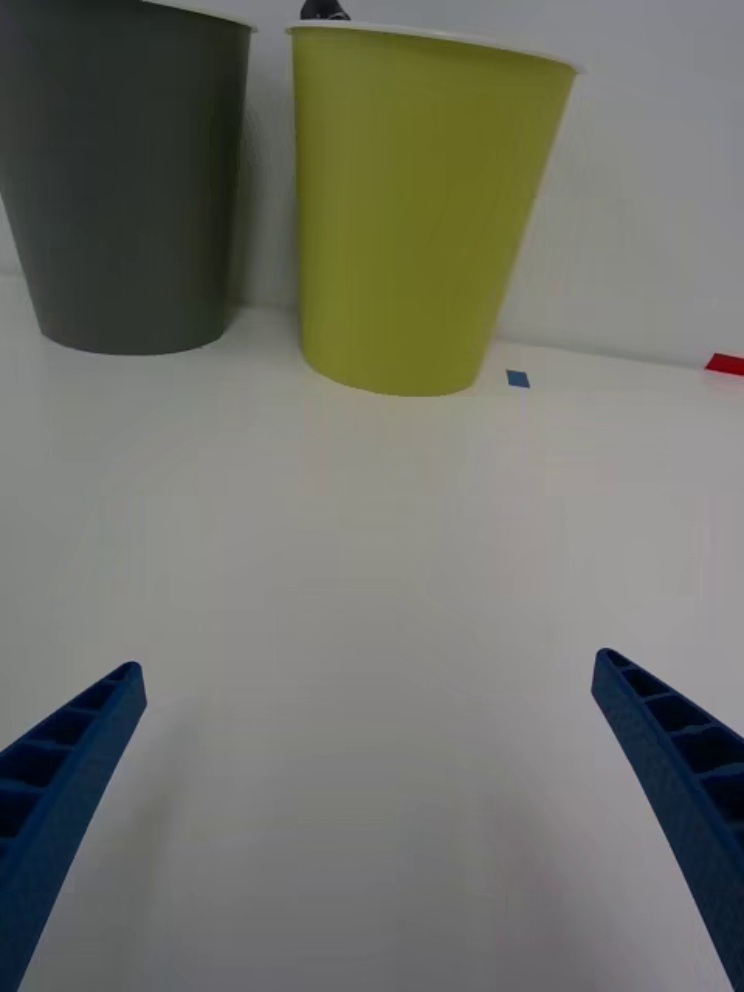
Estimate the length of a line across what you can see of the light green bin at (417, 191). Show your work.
Real size ~ 22.8 cm
Edges: (377, 390), (435, 34)
Size in the image = sqrt((435 - 377)**2 + (390 - 34)**2) = 361 px
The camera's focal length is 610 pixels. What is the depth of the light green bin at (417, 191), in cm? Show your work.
Depth = focal length * real size / size in the image = 610 * 22.8 / 361 = 38.5 cm
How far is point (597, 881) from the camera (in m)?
0.19
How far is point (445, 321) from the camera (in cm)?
45.1
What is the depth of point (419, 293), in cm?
43.3
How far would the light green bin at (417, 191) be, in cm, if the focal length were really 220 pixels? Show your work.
Depth = focal length * real size / size in the image = 220 * 22.8 / 361 = 13.9 cm
